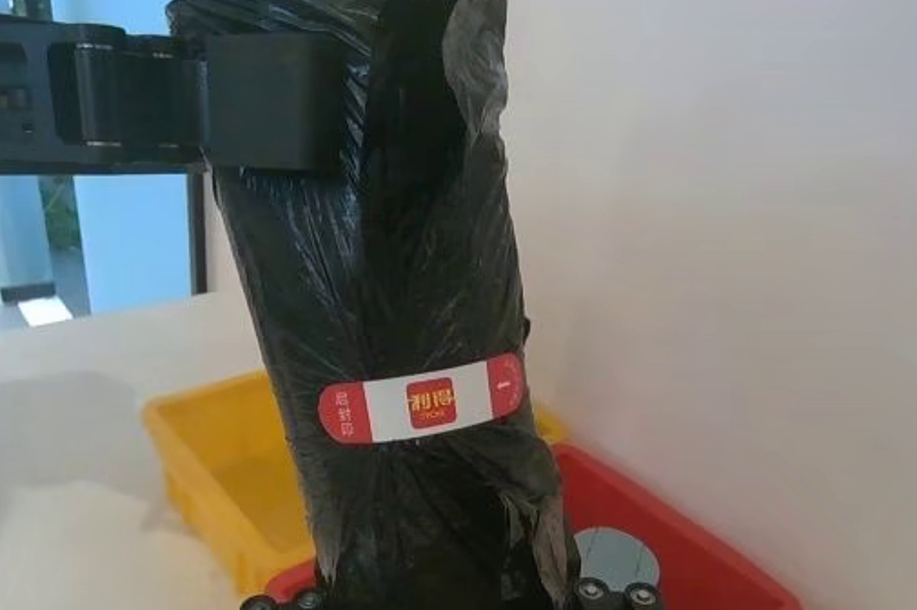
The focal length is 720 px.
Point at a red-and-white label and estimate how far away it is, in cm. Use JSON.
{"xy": [391, 409], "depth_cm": 11.7}
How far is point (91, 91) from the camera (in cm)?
10.4
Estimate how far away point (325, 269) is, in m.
0.111
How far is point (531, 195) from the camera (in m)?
0.494
